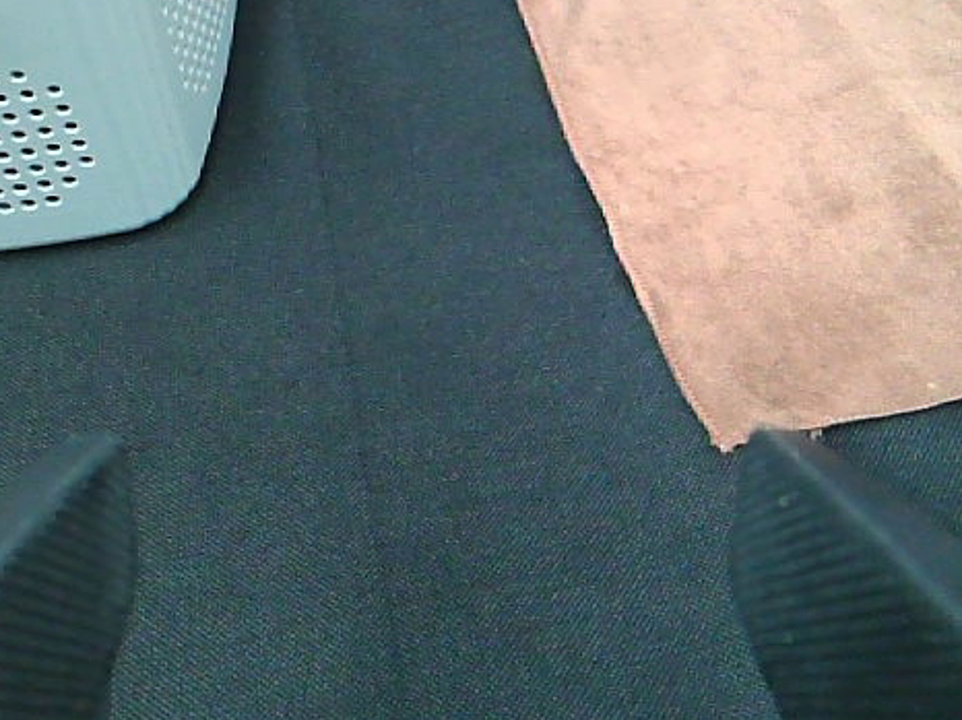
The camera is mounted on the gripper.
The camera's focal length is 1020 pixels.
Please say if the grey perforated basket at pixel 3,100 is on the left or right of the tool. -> left
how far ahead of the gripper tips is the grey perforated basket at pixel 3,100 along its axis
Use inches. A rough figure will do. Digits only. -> 11
